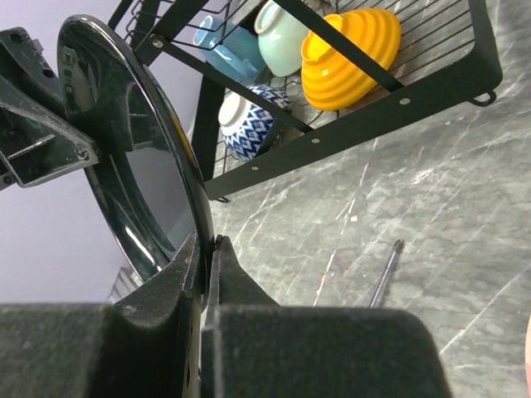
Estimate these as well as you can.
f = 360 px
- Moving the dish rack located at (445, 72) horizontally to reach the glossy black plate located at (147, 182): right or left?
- left
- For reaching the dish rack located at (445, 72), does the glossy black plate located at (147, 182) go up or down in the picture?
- up
